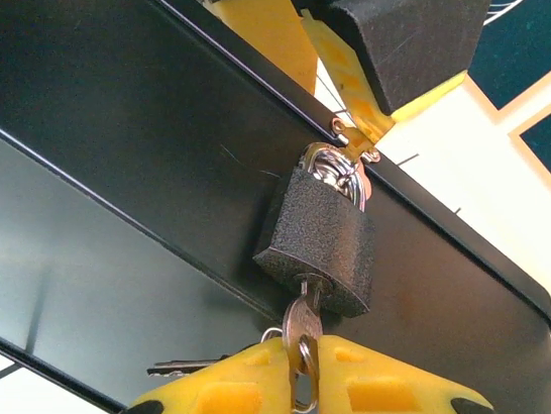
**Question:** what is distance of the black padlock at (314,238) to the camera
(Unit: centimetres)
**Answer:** 10 cm.

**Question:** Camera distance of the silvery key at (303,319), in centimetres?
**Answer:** 9 cm.

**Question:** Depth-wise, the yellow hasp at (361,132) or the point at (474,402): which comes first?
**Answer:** The point at (474,402).

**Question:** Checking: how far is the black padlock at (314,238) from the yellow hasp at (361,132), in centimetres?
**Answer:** 6 cm.

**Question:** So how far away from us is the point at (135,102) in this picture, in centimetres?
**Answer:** 11 cm.

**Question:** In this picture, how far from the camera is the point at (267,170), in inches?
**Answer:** 5 in.

